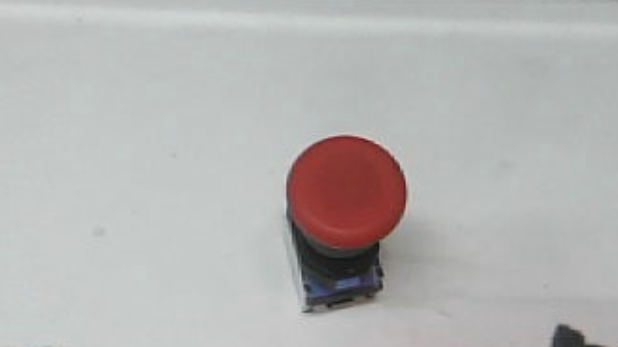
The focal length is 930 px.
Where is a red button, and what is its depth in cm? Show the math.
Position in the image: (345, 188)
Endpoints: (305, 151), (388, 234)
Size in the image = sqrt((388 - 305)**2 + (234 - 151)**2) = 117 px
Real size ~ 3.8 cm
Depth = focal length * real size / size in the image = 930 * 3.8 / 117 = 30.2 cm
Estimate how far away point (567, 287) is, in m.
0.358
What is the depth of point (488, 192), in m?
0.375
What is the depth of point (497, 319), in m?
0.352
